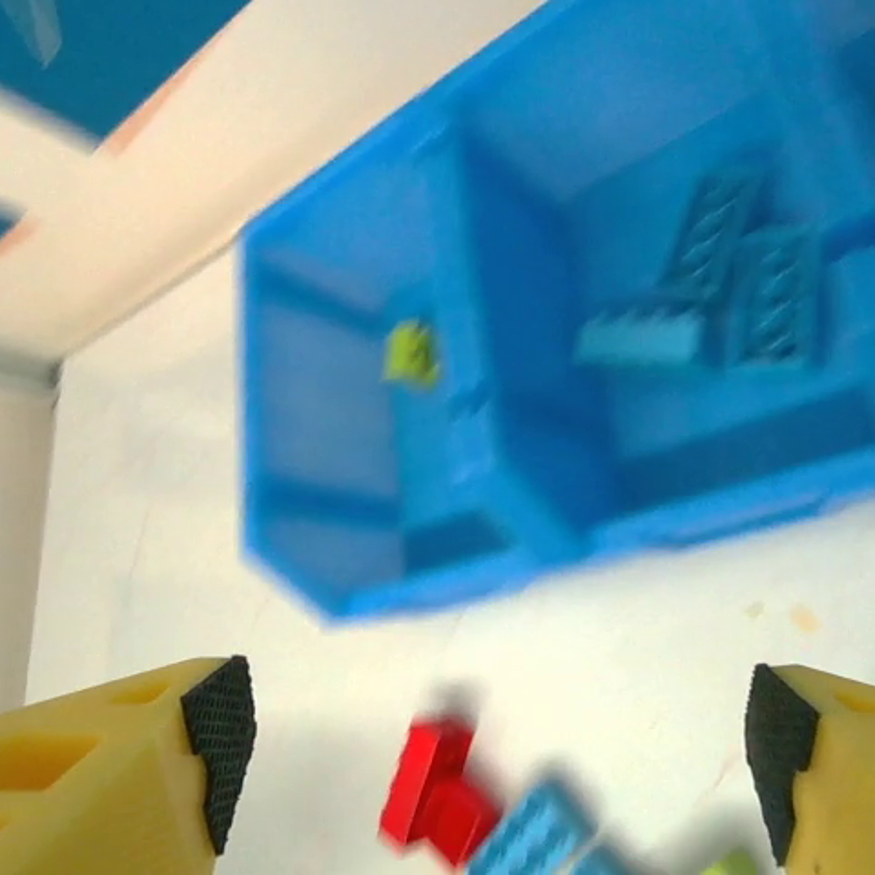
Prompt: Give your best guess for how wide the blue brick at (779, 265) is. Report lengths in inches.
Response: 1.4 in.

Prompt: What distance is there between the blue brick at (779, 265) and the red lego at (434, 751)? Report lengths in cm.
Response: 29.1 cm.

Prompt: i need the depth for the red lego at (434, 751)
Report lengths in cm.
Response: 36.6 cm.

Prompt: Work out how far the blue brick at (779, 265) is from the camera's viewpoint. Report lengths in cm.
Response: 32.4 cm.

